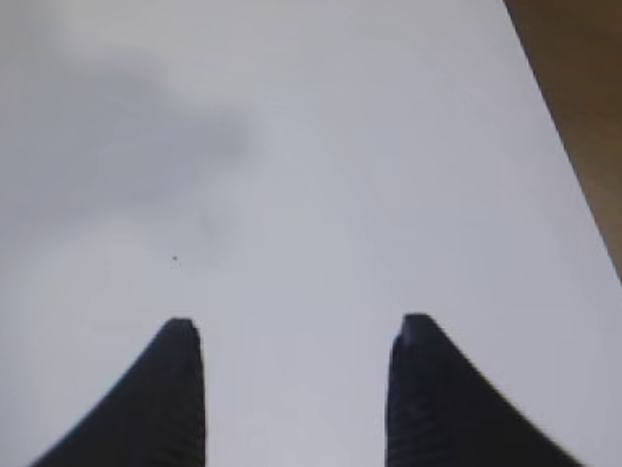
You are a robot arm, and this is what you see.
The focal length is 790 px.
Measure the straight-line distance from the surface at <44, 193> to the surface at <67, 37>.
A) 7 centimetres B) 4 centimetres
Answer: A) 7 centimetres
Estimate how far from the lens the surface at <386, 65> is.
A) 17 centimetres B) 37 centimetres
Answer: B) 37 centimetres
What depth does the camera see the surface at <495, 307> at?
A) 37 centimetres B) 72 centimetres C) 10 centimetres D) 19 centimetres
Answer: A) 37 centimetres
Give me the depth of the surface at <44, 193>.
A) 18 centimetres B) 9 centimetres C) 34 centimetres
Answer: C) 34 centimetres
Can you tell how far the surface at <233, 416> is from the camera?
A) 229 centimetres B) 35 centimetres C) 65 centimetres D) 122 centimetres
Answer: B) 35 centimetres
